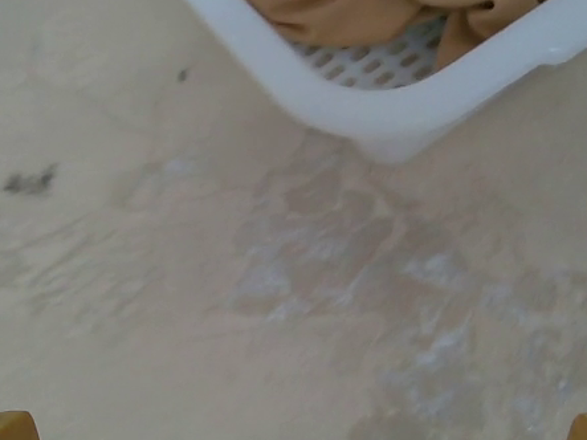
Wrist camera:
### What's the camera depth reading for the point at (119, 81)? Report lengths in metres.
0.30 m

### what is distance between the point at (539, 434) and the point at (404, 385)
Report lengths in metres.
0.05 m

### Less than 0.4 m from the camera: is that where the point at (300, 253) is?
yes

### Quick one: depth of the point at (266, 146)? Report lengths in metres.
0.26 m

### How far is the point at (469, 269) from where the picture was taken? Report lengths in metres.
0.22 m

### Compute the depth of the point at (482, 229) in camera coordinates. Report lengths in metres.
0.23 m

